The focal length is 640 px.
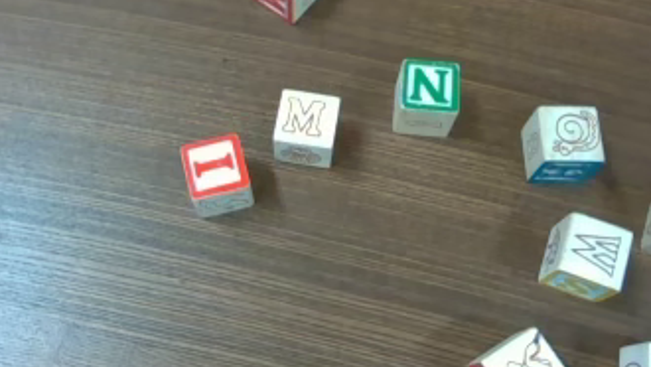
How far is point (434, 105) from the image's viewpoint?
333mm

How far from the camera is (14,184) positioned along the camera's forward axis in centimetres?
34.1

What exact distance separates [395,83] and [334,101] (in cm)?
5.4

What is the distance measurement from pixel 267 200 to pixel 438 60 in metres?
0.13

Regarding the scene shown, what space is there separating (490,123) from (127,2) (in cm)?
22.7

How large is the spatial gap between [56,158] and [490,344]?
25.0cm

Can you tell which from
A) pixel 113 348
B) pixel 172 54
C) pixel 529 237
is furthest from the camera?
pixel 172 54

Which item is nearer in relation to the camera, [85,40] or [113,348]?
[113,348]

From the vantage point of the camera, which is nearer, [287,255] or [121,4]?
[287,255]

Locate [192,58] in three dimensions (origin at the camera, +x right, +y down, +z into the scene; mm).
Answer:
(-79, -74, 372)

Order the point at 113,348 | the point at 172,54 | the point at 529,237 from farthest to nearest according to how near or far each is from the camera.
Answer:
the point at 172,54 > the point at 529,237 > the point at 113,348

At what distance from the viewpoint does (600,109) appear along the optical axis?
367mm

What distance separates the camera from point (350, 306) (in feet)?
1.06

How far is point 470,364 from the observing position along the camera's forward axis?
0.32 metres

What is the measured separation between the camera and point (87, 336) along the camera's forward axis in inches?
12.34

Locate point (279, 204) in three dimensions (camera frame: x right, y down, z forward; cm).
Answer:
(-2.5, 1.1, 34.2)

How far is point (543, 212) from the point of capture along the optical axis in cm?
34.4

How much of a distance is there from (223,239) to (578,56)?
0.23 meters

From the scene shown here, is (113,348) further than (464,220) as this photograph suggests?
No

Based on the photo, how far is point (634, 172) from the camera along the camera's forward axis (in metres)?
0.35

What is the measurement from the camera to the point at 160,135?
1.161 ft

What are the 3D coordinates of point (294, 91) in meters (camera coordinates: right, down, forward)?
(-0.016, -0.048, 0.332)

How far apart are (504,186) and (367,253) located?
8.3cm
